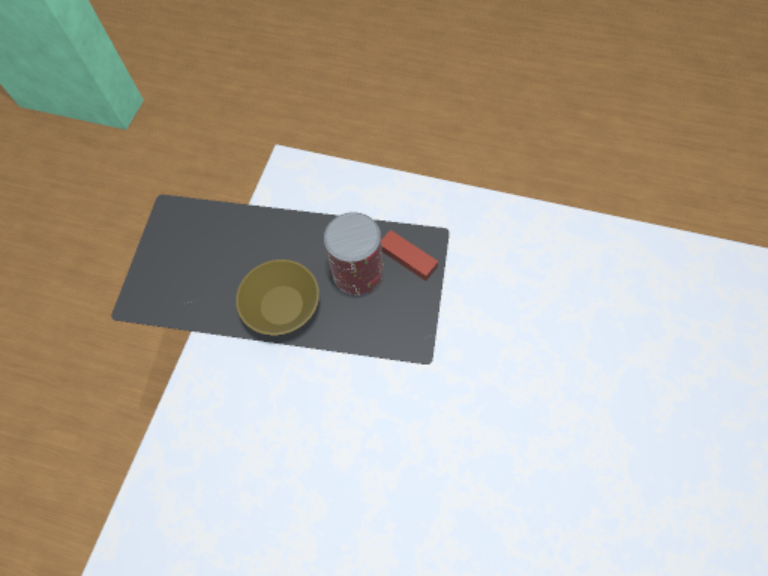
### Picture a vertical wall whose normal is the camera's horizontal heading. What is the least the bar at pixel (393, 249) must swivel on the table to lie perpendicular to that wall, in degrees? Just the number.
48

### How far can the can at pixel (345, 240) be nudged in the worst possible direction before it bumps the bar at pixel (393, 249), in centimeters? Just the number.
1.2

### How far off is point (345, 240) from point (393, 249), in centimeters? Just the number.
11.6

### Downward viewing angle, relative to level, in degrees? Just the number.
64

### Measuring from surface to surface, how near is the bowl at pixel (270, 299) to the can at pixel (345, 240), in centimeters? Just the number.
2.5

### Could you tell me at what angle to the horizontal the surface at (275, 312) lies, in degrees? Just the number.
1

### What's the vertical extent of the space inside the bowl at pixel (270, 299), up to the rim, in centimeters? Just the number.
3.0

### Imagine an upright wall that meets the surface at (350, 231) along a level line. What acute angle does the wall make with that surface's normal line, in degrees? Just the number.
0

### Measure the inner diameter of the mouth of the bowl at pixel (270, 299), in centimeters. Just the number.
10.9

